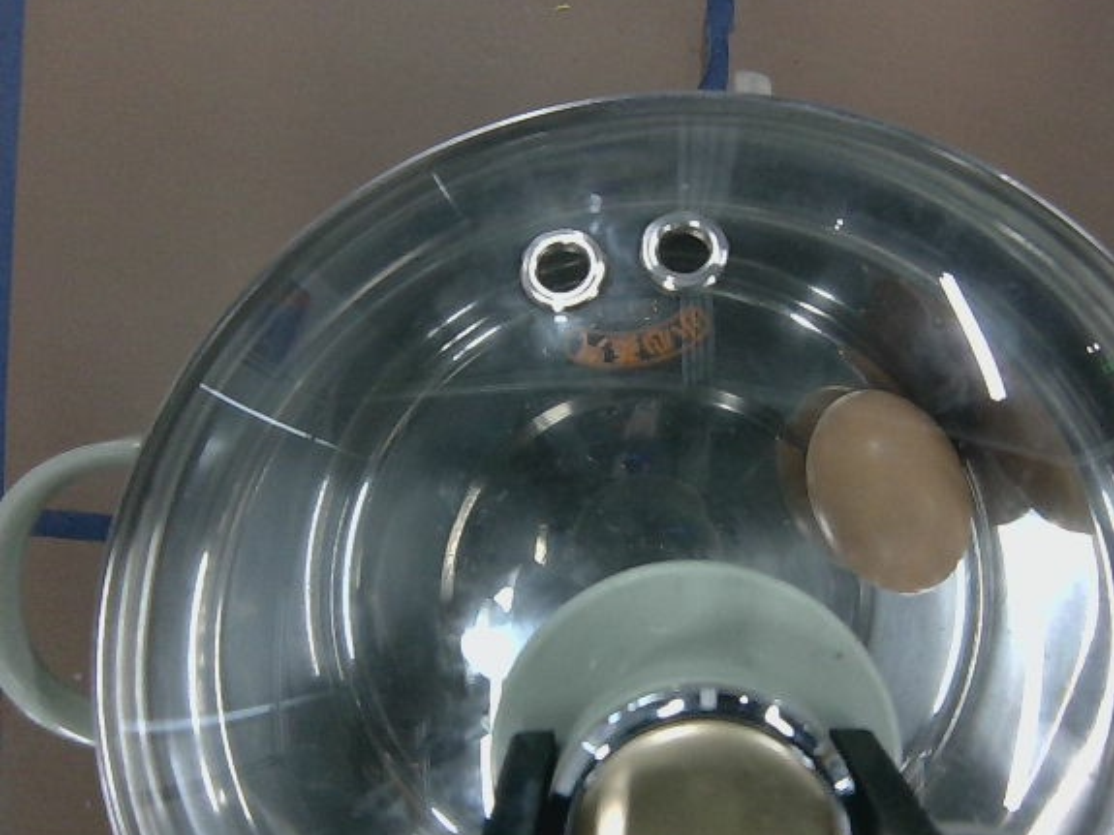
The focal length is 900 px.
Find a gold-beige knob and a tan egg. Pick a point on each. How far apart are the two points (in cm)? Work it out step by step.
Gold-beige knob: at (708, 822), depth ≈ 12.9 cm
Tan egg: at (884, 475), depth ≈ 24.1 cm
Offset across the image ≈ 7.4 cm
Depth offset = 24.1 − 12.9 = 11.2 cm
Total distance = √(offset across the image² + depth offset²) = √(7.4² + 11.2²) = 13.4 cm
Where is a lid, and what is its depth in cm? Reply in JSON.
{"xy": [777, 340], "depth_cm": 25.4}
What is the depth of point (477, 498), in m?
0.274
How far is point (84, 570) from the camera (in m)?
0.316
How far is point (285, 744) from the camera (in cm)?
21.4
